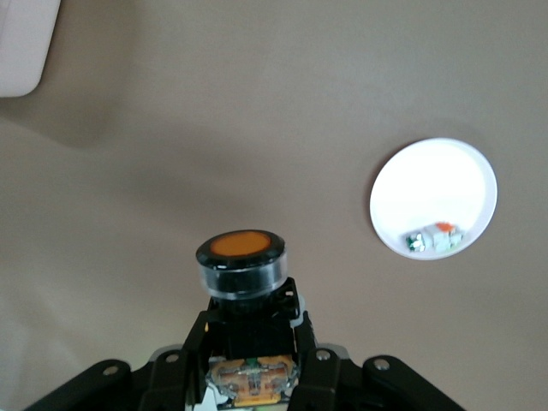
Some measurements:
The orange switch located at <241, 257> is at a depth of 12.2 cm.
distance from the orange switch located at <241, 257> to the spot at <55, 122> is roughly 52.2 cm
Measured from the camera, the farther of the pink plate located at <466, 176> and the spot at <263, 360> is the pink plate located at <466, 176>.
The spot at <55, 122> sits 50.2 cm from the camera.
Seen from the camera, of the spot at <16, 386> and the spot at <265, 50> the further one is the spot at <16, 386>.
